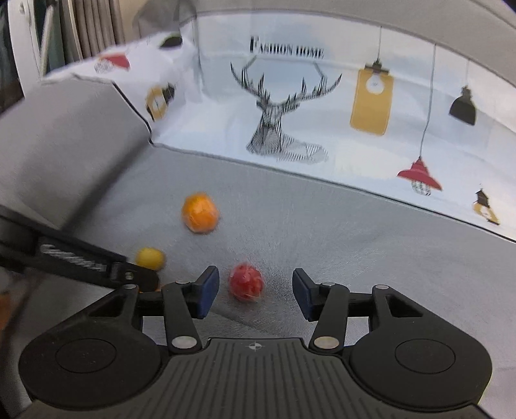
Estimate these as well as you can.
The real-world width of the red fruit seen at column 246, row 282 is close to 2.9 cm.
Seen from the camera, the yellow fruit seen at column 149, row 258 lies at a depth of 21.2 cm.
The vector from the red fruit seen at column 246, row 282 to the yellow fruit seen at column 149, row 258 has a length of 9.5 cm.
